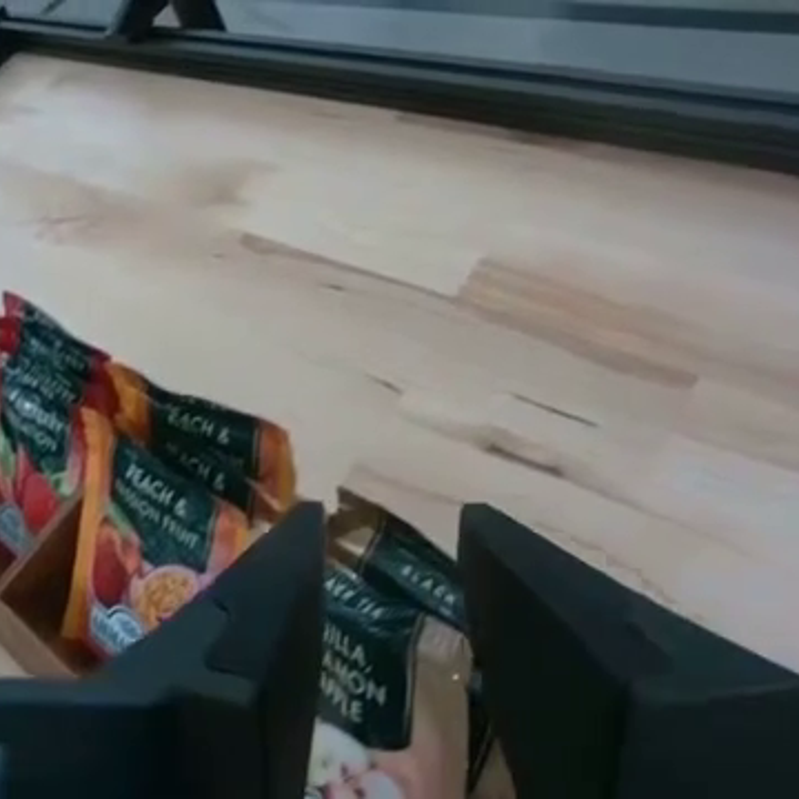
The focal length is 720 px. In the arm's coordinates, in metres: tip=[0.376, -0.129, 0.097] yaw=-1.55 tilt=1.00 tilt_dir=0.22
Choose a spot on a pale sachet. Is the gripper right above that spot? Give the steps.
Pale sachet: pixel (367, 649)
Going straight down, the gripper lands at: (443, 622)
Gap right in the picture ≈ -0.016 m
Gap up in the picture ≈ -0.005 m
Picture right, in the arm's axes = (cos(yaw), sin(yaw)) = (cos(-1.55), sin(-1.55)) = (0.021, -1.000)
Picture up, in the arm's axes = (-sin(yaw), cos(yaw)) = (1.000, 0.021)
Move = gap right * picture right + gap up * picture up = -0.016 * (0.021, -1.000) + (-0.005) * (1.000, 0.021) = (-0.005, 0.016) m
New position = tip + move = (0.376, -0.129) + (-0.005, 0.016) = (0.371, -0.113) m
Length of the move = sqrt((-0.005)^2 + 0.016^2) = 0.017 m
Lined up (within 0.02 m)? 0.017 < 0.02, so yes
